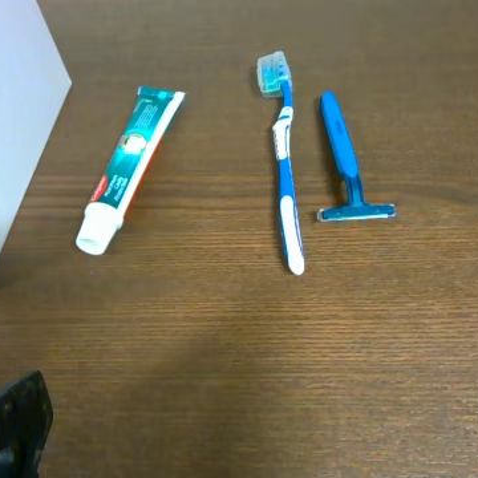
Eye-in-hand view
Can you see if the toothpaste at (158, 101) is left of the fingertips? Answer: Yep.
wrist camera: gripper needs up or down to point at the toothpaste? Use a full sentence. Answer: As shown by the wrist cam, the gripper reaches the toothpaste in aim by moving up.
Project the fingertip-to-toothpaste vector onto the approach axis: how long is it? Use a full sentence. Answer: Depth-wise, along the approach, the toothpaste lies in front of the fingers by 25.0 cm.
